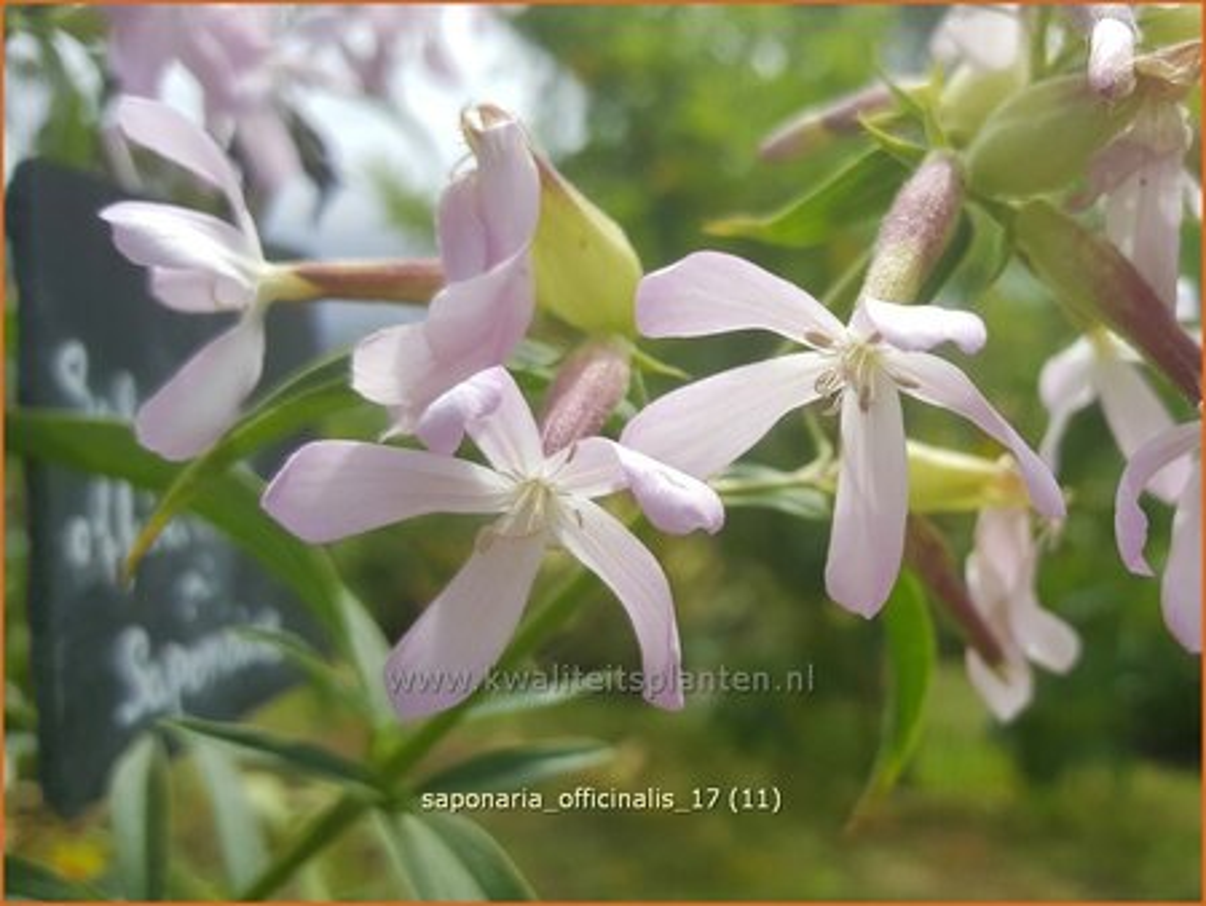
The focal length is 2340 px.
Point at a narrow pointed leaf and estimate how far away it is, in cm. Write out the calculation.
Pixel: (901, 687)
Endpoints: (856, 824), (917, 583)
Size in pixels = sqrt((917 - 856)**2 + (824 - 583)**2) = 249 px
Physical size ~ 1.9 cm
Distance = focal length * physical size / size in pixels = 2340 * 1.9 / 249 = 17.9 cm
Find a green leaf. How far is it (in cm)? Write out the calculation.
Pixel: (159, 475)
Endpoints: (14, 411), (339, 585)
Size in pixels = sqrt((339 - 14)**2 + (585 - 411)**2) = 369 px
Physical size ~ 2.8 cm
Distance = focal length * physical size / size in pixels = 2340 * 2.8 / 369 = 17.8 cm
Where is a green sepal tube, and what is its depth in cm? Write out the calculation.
Pixel: (582, 261)
Endpoints: (537, 156), (612, 333)
Size in pixels = sqrt((612 - 537)**2 + (333 - 156)**2) = 192 px
Physical size ~ 1.3 cm
Distance = focal length * physical size / size in pixels = 2340 * 1.3 / 192 = 15.8 cm
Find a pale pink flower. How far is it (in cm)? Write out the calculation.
Pixel: (505, 545)
Endpoints: (269, 486), (714, 529)
Size in pixels = sqrt((714 - 269)**2 + (529 - 486)**2) = 447 px
Physical size ~ 2.6 cm
Distance = focal length * physical size / size in pixels = 2340 * 2.6 / 447 = 13.6 cm
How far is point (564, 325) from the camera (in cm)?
15.6
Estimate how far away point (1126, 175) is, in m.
0.150
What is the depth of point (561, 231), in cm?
15.2
